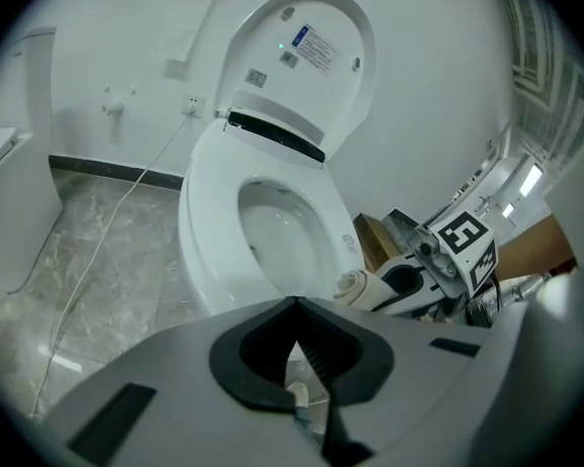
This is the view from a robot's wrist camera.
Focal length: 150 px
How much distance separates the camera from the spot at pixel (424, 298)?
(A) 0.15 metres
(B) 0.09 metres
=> (A) 0.15 metres
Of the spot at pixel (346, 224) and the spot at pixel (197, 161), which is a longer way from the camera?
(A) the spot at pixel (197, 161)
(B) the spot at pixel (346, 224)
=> (B) the spot at pixel (346, 224)
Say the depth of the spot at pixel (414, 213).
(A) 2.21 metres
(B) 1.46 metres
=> (B) 1.46 metres
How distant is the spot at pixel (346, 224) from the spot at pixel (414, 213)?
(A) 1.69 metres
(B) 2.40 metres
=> (A) 1.69 metres
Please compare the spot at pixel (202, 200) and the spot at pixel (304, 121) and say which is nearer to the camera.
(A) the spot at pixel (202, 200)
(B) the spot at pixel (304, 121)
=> (A) the spot at pixel (202, 200)
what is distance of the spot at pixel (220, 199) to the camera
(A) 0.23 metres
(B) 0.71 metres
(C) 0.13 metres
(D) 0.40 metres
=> (A) 0.23 metres
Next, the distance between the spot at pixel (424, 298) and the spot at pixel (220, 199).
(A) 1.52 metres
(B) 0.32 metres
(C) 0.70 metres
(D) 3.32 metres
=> (B) 0.32 metres
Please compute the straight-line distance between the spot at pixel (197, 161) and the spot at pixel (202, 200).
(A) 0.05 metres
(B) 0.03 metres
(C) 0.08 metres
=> (C) 0.08 metres
